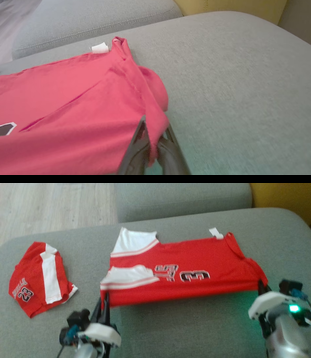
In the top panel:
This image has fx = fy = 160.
Please report the distance between the lens and point <291, 58>. Answer in centimeters. A rough figure will do. Answer in JSON. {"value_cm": 23}
Let me know the depth of point <102, 17>. Answer in centimeters. A rough figure will do. Answer in JSON. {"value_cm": 50}
Estimate how far from the lens point <230, 140> is. Answer in centimeters. A rough figure will do. Answer in JSON. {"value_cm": 15}
